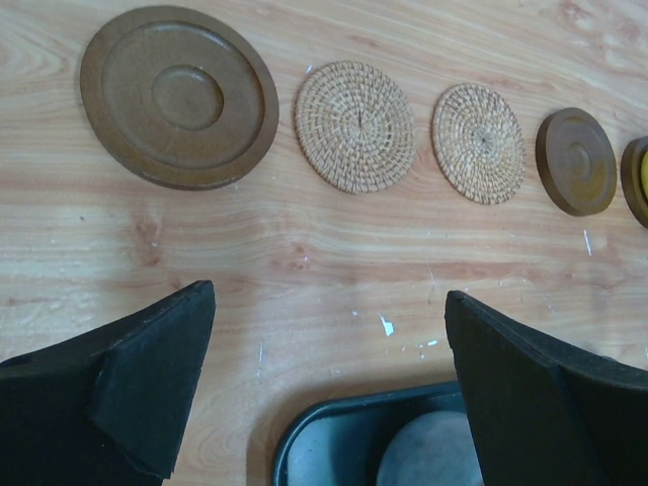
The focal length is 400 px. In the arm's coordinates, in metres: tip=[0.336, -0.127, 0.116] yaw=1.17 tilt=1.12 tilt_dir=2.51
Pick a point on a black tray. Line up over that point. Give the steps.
Black tray: at (334, 446)
Going straight down, the gripper lands at: (256, 305)
Offset right in the image ≈ 0.056 m
Offset up in the image ≈ -0.087 m
Image right, in the arm's axes = (cos(yaw), sin(yaw)) = (cos(1.17), sin(1.17)) = (0.390, 0.921)
Image up, in the arm's axes = (-sin(yaw), cos(yaw)) = (-0.921, 0.390)
Move = offset right × image right + offset up × image up = 0.056 × (0.390, 0.921) + (-0.087) × (-0.921, 0.390) = (0.102, 0.018) m
Target = tip + move = (0.336, -0.127) + (0.102, 0.018) = (0.438, -0.109) m
Distance to move = √(0.102² + 0.018²) = 0.104 m
Already lined up (within 0.02 m)? 0.104 ≥ 0.02, so no
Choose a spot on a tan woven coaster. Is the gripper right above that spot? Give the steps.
Tan woven coaster: at (354, 118)
Going straight down, the gripper lands at: (256, 305)
Offset right in the image ≈ 0.060 m
Offset up in the image ≈ 0.134 m
Image right, in the arm's axes = (cos(yaw), sin(yaw)) = (cos(1.17), sin(1.17)) = (0.390, 0.921)
Image up, in the arm's axes = (-sin(yaw), cos(yaw)) = (-0.921, 0.390)
Move = offset right × image right + offset up × image up = 0.060 × (0.390, 0.921) + 0.134 × (-0.921, 0.390) = (-0.100, 0.108) m
Target = tip + move = (0.336, -0.127) + (-0.100, 0.108) = (0.236, -0.019) m
Distance to move = √((-0.100)² + 0.108²) = 0.147 m
Lined up (within 0.02 m)? 0.147 ≥ 0.02, so no
